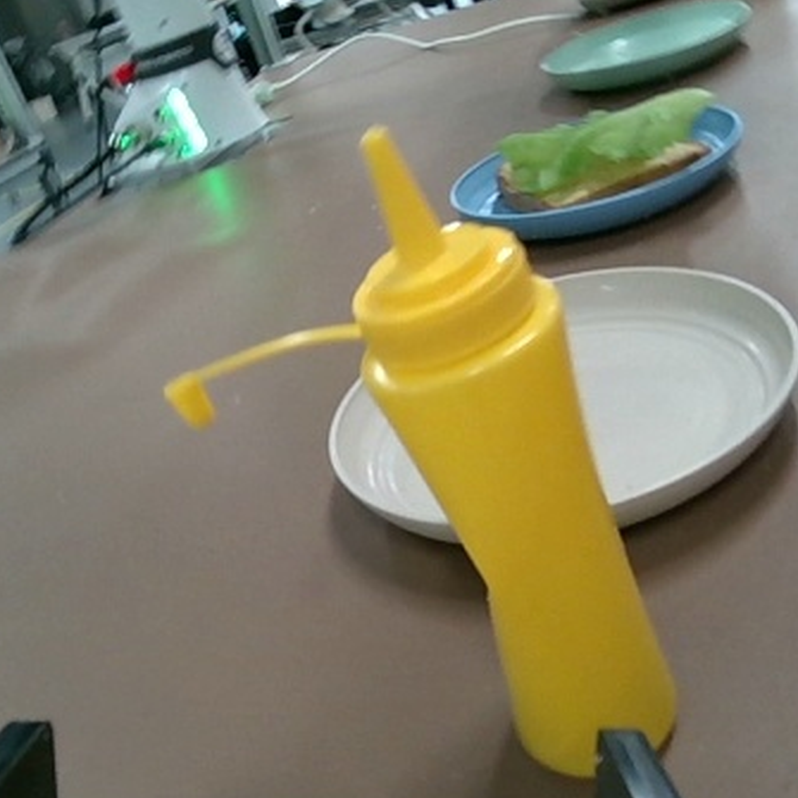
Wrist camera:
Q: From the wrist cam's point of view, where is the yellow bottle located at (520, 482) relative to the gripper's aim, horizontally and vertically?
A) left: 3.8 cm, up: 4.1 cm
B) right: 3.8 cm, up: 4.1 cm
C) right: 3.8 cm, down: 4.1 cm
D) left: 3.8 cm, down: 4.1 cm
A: B
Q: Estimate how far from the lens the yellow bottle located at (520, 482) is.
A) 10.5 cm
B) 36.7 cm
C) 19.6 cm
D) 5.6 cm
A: C
